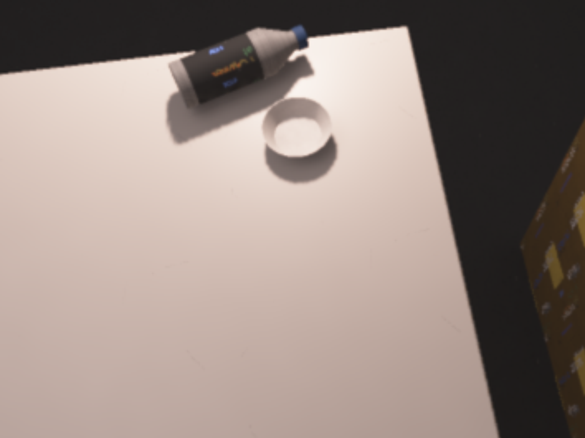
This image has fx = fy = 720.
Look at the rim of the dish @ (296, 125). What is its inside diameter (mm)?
84 millimetres
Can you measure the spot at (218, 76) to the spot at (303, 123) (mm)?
117 millimetres
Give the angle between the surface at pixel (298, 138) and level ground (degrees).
0°
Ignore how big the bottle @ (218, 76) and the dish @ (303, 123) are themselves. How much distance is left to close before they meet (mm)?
41 millimetres
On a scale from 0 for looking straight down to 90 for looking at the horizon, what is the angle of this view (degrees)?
26°
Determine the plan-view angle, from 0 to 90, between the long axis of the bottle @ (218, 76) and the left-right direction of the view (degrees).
24°
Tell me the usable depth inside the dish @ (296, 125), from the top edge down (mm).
21 millimetres
